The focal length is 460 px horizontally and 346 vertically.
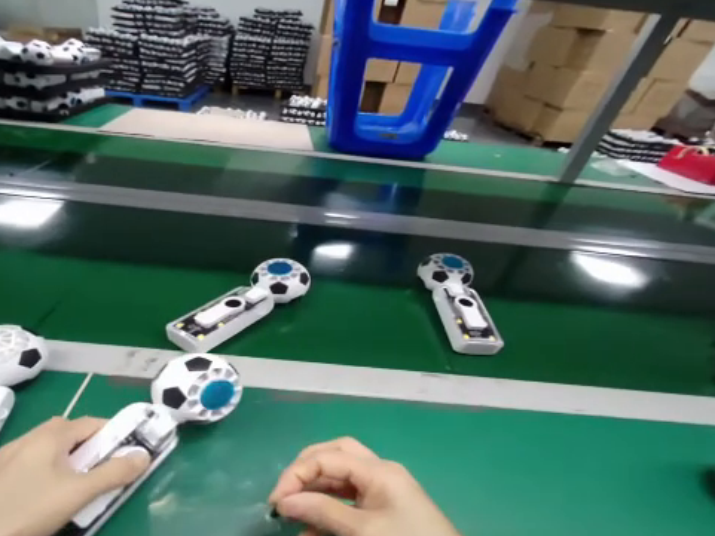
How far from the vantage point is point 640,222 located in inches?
64.46

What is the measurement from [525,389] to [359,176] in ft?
2.771

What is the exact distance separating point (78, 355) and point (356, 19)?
91.6 centimetres

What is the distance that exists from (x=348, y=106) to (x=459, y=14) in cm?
42.5

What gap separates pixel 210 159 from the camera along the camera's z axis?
923 millimetres

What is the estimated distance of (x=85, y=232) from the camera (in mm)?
1813

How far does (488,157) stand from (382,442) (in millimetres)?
1155

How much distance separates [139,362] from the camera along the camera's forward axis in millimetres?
398

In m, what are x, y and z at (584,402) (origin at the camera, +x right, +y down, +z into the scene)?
(0.195, 0.155, 0.453)

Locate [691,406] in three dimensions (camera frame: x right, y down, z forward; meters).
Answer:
(0.296, 0.164, 0.476)

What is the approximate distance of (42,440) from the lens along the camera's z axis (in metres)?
0.249

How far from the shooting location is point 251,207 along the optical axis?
669 millimetres

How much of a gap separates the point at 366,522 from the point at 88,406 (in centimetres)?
24.6

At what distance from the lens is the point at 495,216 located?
1.176 metres

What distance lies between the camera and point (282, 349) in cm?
46.9

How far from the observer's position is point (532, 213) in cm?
117.5

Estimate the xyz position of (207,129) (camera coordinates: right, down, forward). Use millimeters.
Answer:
(-389, -476, 1124)
